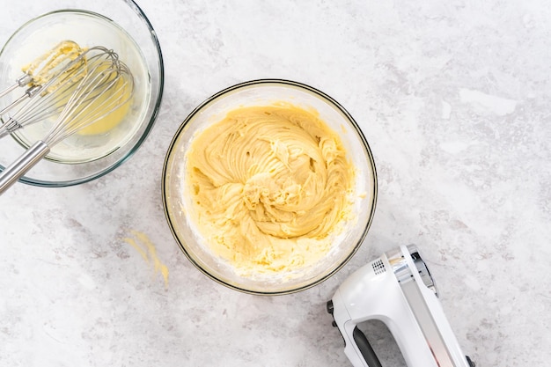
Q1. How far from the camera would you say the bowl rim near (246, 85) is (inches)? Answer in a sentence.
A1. The camera sees the bowl rim near (246, 85) at a depth of 33.9 in.

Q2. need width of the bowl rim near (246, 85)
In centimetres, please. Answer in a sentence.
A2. The breadth of the bowl rim near (246, 85) is about 24.8 cm.

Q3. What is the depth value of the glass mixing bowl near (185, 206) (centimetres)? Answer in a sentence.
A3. In this image, the depth of the glass mixing bowl near (185, 206) is roughly 89.4 cm.

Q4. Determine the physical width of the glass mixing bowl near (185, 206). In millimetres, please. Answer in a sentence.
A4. In reality, the glass mixing bowl near (185, 206) is 252 mm wide.

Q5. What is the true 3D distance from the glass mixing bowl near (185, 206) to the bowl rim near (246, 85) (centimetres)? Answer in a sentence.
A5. From the glass mixing bowl near (185, 206) to the bowl rim near (246, 85) it is 16.1 cm.

